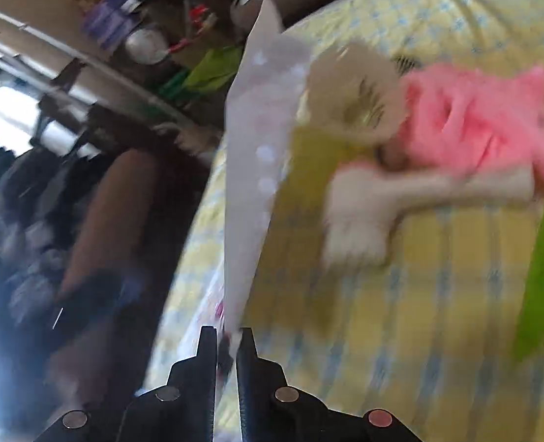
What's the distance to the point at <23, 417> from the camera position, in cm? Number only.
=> 11.3
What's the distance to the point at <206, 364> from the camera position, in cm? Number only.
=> 8.9
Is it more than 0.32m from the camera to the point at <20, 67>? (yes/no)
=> yes
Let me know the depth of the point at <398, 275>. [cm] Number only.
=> 15.9
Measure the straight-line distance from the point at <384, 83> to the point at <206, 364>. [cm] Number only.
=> 17.4
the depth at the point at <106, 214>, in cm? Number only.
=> 69.3
